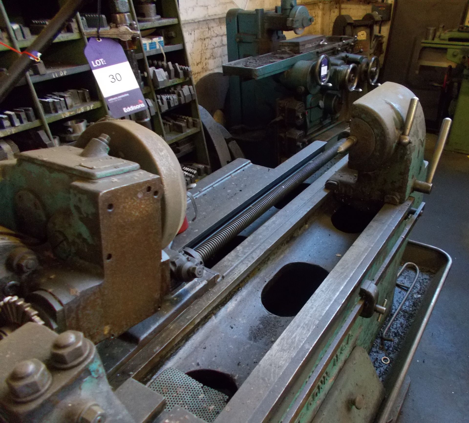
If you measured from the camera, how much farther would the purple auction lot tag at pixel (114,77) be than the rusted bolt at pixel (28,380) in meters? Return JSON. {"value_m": 0.382}
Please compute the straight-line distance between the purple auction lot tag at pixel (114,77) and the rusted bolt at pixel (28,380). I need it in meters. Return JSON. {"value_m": 0.555}
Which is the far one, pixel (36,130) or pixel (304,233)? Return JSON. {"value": "pixel (36,130)"}
